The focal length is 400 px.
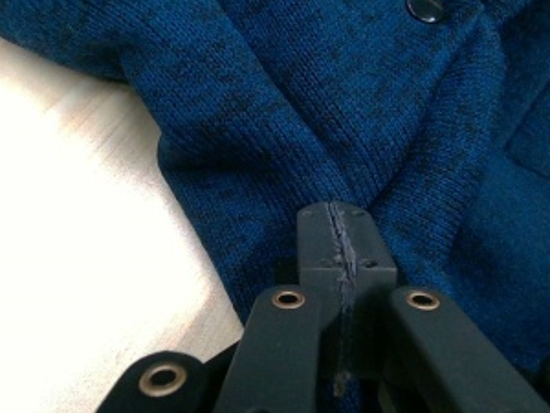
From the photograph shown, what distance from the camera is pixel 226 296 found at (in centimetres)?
9.8

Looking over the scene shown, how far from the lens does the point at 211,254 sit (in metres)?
0.095

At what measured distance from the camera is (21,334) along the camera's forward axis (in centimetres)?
9.9

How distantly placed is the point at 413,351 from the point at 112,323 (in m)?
0.076

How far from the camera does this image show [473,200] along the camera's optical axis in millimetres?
114

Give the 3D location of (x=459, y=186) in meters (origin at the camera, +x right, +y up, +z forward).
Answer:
(0.051, 0.006, 0.108)

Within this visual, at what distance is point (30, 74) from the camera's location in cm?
12.9

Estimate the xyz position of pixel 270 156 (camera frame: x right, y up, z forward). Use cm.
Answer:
(-0.1, 1.2, 9.4)

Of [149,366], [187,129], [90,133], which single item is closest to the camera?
[149,366]

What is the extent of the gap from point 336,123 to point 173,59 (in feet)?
0.144

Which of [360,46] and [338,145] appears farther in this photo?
[360,46]

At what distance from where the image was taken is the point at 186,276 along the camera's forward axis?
4.32 inches

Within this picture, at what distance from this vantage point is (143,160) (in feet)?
0.398

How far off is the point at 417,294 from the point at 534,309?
0.049 m

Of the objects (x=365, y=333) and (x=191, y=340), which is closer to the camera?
(x=365, y=333)

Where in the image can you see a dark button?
(424,4)

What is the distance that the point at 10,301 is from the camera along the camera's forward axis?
4.01 inches

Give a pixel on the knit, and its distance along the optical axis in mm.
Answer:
[459, 129], 119 mm
